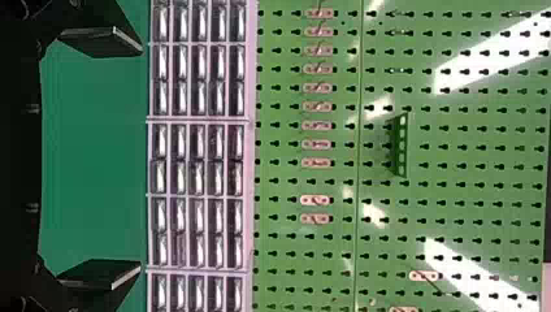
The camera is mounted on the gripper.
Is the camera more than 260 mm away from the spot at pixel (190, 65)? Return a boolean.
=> true
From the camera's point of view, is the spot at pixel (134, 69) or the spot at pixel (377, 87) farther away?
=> the spot at pixel (377, 87)
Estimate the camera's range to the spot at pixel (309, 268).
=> roughly 759 mm
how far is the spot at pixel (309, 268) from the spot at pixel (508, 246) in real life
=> roughly 531 mm
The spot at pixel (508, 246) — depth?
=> roughly 738 mm
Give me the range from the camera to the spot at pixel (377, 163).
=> roughly 747 mm
